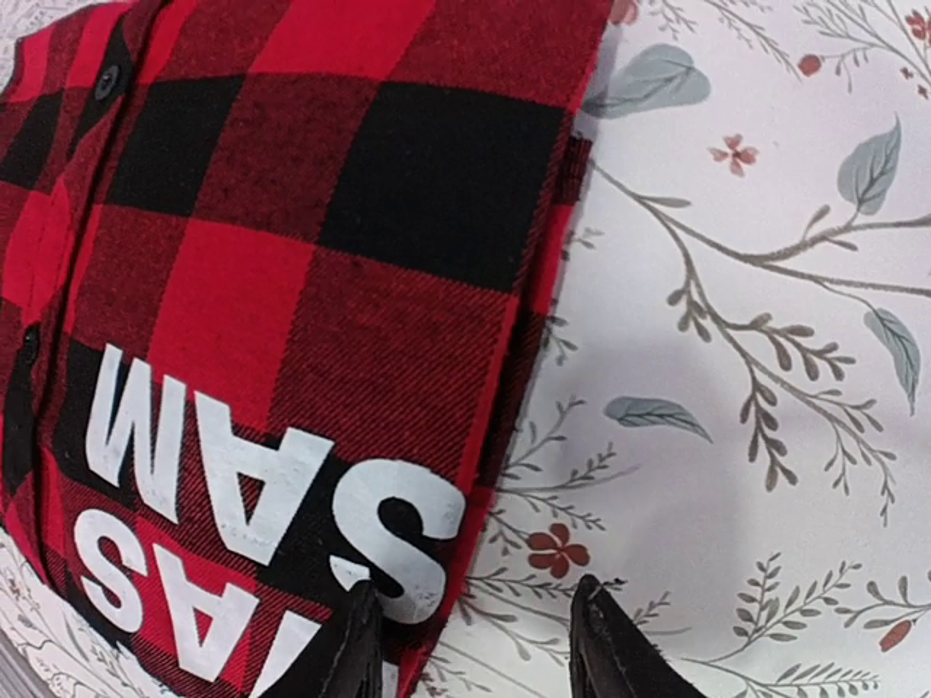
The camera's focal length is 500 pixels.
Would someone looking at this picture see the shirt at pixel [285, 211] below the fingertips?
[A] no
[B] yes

[A]

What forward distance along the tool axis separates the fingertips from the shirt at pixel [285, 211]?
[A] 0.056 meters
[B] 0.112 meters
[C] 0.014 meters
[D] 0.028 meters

[A]

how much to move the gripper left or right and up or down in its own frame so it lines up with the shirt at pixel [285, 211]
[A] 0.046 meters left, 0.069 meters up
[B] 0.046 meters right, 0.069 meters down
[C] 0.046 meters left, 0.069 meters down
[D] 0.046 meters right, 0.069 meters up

[A]

